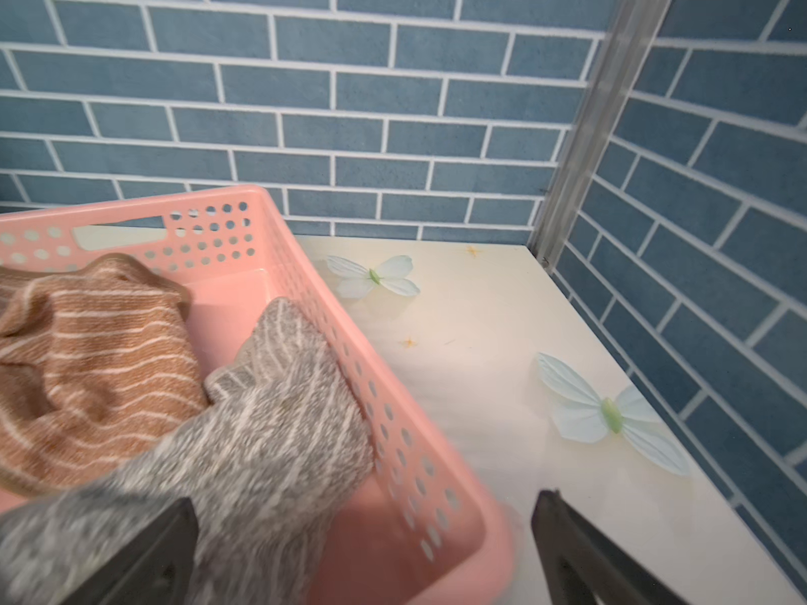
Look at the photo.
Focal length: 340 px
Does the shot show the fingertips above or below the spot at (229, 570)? above
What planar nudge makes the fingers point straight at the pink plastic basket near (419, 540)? right 31 mm, down 79 mm
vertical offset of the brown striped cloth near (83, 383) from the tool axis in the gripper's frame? down 52 mm
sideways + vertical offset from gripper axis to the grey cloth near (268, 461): left 38 mm, down 31 mm
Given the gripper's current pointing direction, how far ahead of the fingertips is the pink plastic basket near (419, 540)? around 39 mm
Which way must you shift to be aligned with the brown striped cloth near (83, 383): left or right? left
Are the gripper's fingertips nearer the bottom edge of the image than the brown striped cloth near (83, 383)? yes
